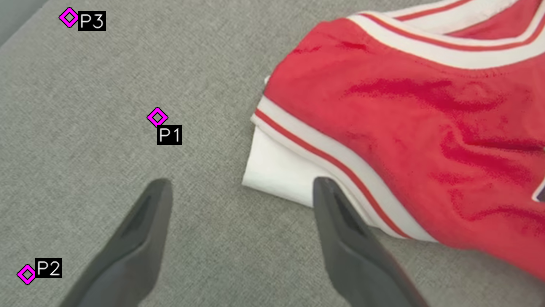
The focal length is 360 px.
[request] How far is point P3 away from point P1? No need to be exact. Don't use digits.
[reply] eleven centimetres
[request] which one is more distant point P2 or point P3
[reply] point P3
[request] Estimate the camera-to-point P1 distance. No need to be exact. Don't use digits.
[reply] twenty-one centimetres
